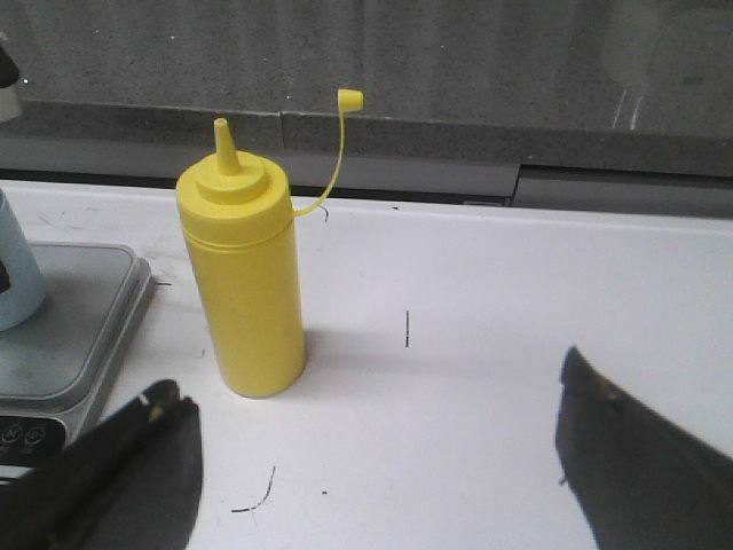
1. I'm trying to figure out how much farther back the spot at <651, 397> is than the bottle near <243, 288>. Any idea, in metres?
0.087 m
